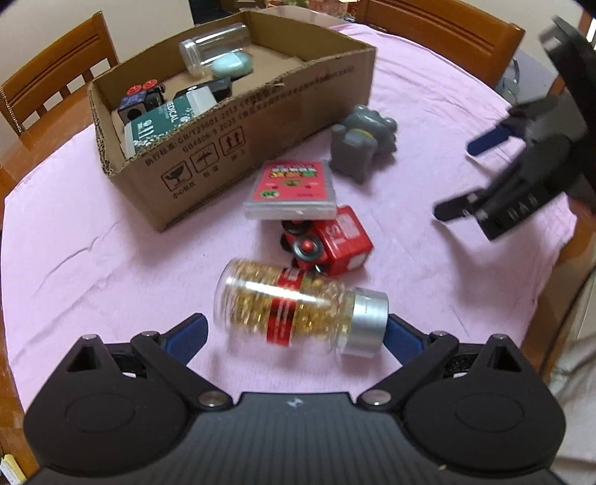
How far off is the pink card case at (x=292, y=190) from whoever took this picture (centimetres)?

About 17.0 centimetres.

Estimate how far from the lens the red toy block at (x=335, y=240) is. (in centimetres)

About 17.1 centimetres.

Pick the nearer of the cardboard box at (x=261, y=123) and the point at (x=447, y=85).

The cardboard box at (x=261, y=123).

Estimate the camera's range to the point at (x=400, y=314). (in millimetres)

About 177 millimetres.

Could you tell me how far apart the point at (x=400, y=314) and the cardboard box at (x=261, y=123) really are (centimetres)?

About 17.2 centimetres.

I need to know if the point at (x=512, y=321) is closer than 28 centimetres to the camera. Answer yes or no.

Yes.

